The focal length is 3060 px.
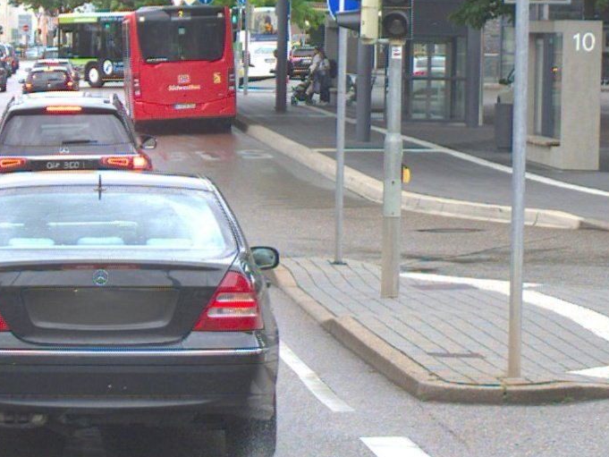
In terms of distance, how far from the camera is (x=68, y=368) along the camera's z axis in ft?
43.9

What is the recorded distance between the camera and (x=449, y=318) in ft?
76.6

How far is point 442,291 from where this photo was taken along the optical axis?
89.2 feet

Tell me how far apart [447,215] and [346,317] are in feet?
51.0

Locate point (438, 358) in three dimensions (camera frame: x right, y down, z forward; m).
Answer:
(0.87, 0.83, 20.00)

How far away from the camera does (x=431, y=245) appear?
1386 inches

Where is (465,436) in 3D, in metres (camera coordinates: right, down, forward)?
(0.84, 1.09, 16.15)

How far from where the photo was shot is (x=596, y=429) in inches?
644

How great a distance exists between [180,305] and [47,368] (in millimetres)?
655

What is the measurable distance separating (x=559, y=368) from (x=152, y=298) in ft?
19.8

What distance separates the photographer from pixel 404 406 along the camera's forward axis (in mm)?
17860

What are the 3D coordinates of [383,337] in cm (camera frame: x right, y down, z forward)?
(56, 77, 2206)

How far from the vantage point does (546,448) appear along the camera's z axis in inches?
603

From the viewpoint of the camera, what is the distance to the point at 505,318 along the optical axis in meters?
23.4

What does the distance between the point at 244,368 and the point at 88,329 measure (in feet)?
2.32

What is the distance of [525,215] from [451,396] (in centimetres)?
2199

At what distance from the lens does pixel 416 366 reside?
1965cm
